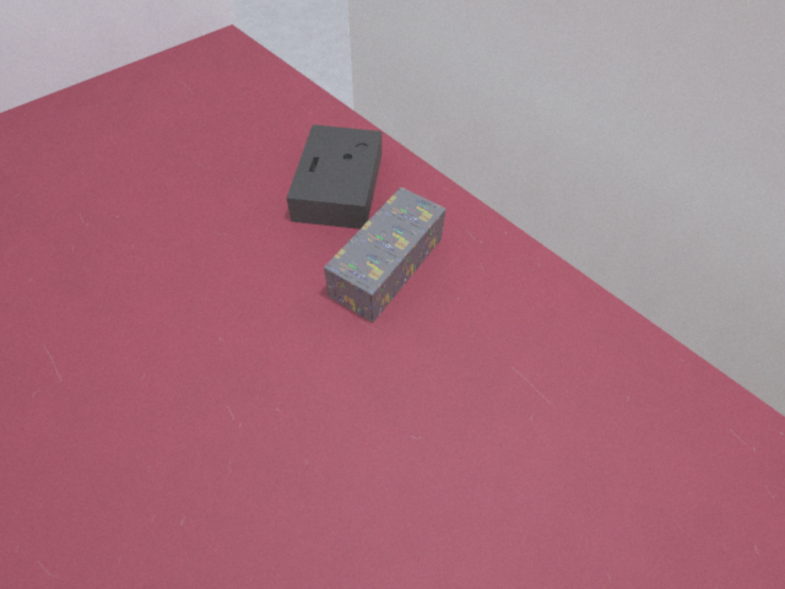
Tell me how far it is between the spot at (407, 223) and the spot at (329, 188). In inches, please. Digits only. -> 5
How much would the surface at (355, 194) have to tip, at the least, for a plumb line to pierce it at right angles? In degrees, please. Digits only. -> 0
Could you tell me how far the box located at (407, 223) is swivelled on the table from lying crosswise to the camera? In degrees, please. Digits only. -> 56
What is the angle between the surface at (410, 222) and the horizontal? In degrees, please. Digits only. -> 0
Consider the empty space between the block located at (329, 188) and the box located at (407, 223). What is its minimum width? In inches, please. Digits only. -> 1
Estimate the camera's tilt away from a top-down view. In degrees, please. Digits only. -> 35
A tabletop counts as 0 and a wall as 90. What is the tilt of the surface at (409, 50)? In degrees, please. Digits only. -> 90
